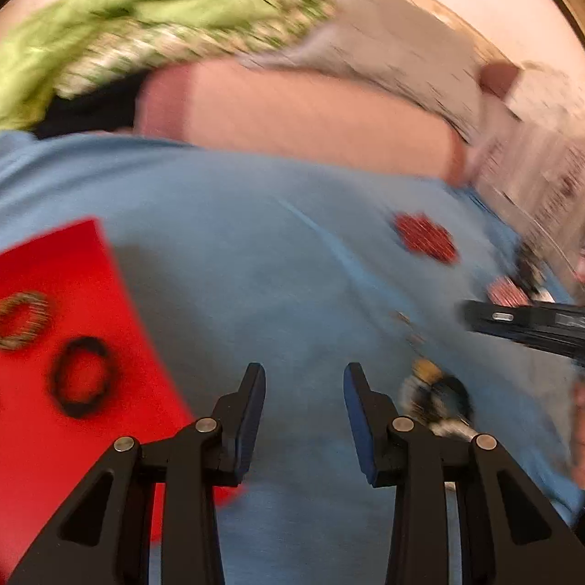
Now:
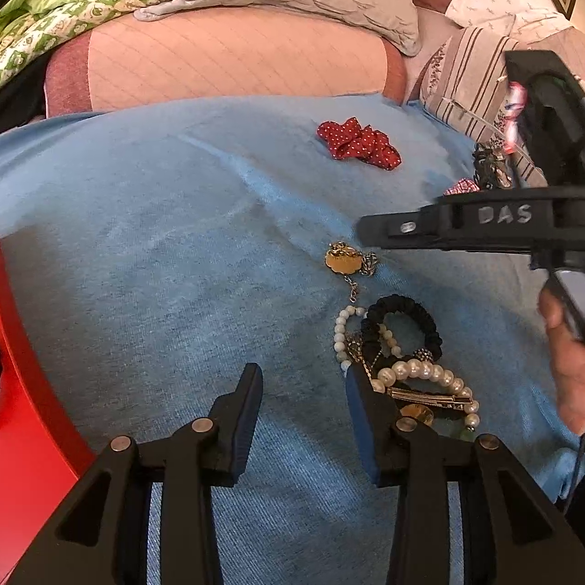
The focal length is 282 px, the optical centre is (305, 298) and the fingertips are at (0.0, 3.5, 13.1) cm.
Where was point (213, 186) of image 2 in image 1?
[312, 257]
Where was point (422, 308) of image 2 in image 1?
[463, 385]
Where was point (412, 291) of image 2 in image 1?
[456, 371]
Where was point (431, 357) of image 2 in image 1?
[465, 420]
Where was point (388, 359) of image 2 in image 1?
[434, 416]
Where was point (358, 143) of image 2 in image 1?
[428, 240]
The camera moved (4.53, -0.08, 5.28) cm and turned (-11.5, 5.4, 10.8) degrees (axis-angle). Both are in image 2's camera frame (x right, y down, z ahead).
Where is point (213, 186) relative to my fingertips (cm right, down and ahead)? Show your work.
Same point in image 1: (312, 257)
Lens distortion: too large to triangulate
Depth by eye ≈ 21.1 cm
Right of the camera ≈ -7.6 cm
Down from the camera ≈ -9.3 cm
Offset = (right, down, depth) − fingertips = (-7.6, -9.3, 21.1) − (0.0, 3.5, 13.1) = (-7.6, -12.8, 8.0) cm
Between the fingers? no
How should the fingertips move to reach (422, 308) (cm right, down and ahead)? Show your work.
Same point in image 1: (463, 385)
Lens distortion: too large to triangulate
Depth by eye ≈ 17.5 cm
Right of the camera ≈ 7.8 cm
Down from the camera ≈ 0.7 cm
Offset = (right, down, depth) − fingertips = (7.8, 0.7, 17.5) − (0.0, 3.5, 13.1) = (7.8, -2.8, 4.4) cm
Between the fingers? no
